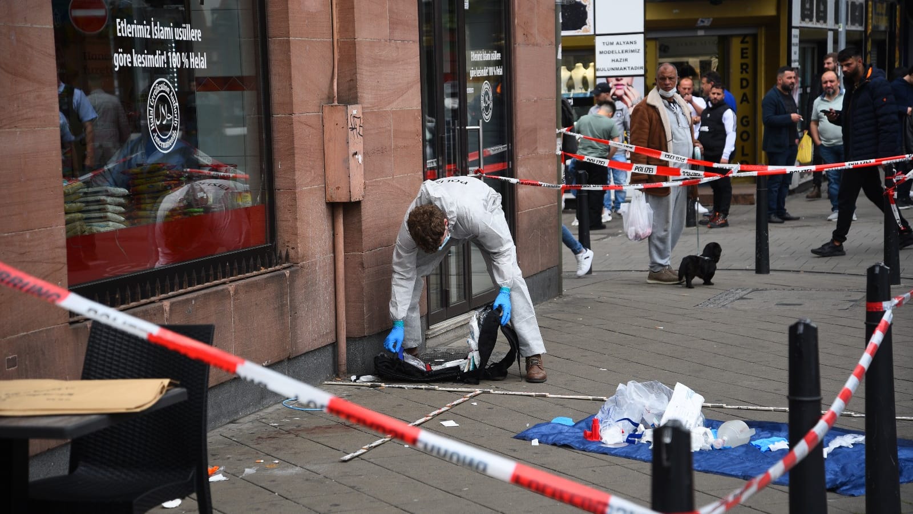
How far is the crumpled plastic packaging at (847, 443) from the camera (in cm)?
520.3
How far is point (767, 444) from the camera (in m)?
5.211
